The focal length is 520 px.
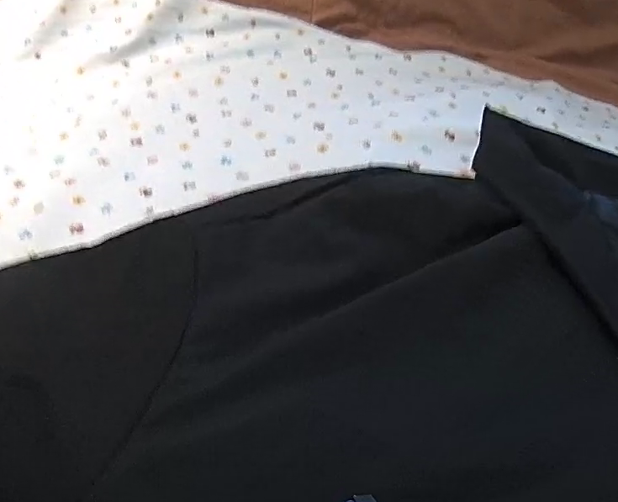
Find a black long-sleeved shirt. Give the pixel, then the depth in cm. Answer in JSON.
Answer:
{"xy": [339, 344], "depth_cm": 16.2}

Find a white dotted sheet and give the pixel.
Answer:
[129, 117]

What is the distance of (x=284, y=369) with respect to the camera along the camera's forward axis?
6.06 inches

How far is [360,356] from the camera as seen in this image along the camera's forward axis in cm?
16.1

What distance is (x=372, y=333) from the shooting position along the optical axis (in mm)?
166

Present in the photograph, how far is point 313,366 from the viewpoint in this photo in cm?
15.6
